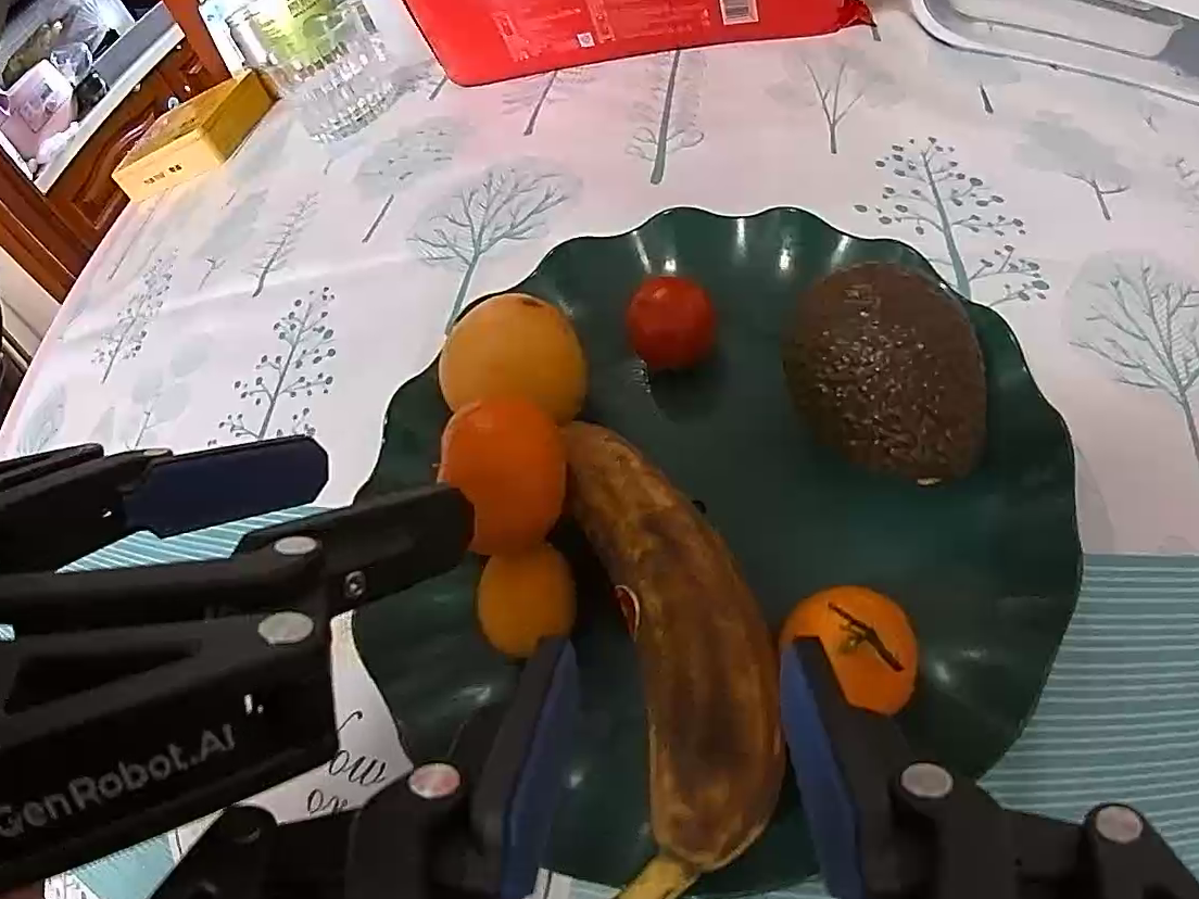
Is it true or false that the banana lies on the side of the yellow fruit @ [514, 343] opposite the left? True.
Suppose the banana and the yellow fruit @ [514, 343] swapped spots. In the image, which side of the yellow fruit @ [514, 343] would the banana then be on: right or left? Left.
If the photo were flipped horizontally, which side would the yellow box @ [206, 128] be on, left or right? Right.
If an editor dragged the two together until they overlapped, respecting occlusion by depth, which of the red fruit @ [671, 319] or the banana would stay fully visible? The banana.
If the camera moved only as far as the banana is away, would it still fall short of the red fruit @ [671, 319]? Yes.
